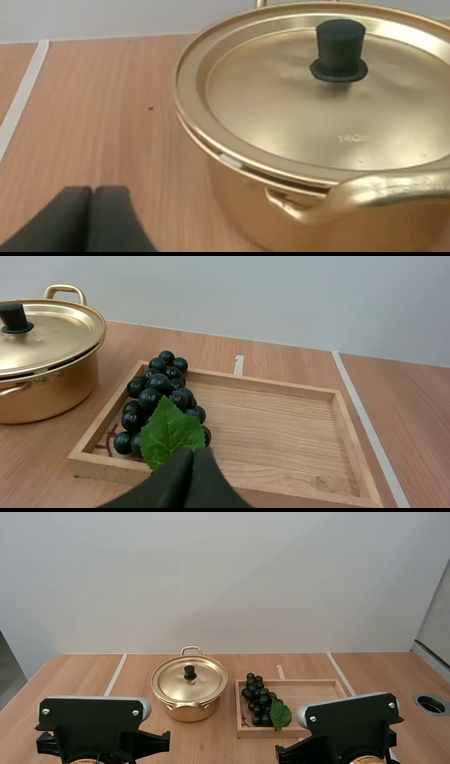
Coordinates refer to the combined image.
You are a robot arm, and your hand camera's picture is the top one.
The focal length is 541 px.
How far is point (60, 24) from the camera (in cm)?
49.9
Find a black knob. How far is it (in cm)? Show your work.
Pixel: (341, 49)
Endpoints: (339, 18), (339, 82)
Span in pixels = 82 - 18 = 64 px
True span ≈ 3.1 cm
Depth = focal length × true span / span in pixels = 541 × 3.1 / 64 = 26.2 cm
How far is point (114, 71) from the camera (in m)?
0.450
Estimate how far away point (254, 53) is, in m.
0.311
